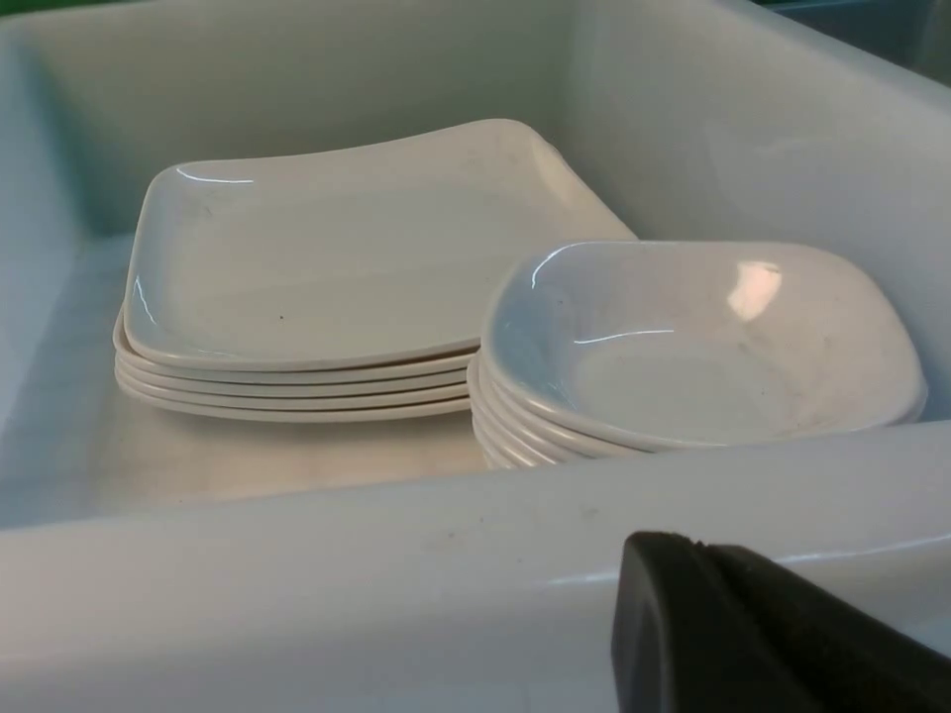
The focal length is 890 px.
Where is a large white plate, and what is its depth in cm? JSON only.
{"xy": [323, 260], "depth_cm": 45.4}
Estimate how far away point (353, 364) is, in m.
0.353
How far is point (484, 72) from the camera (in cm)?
55.4
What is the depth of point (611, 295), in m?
0.318
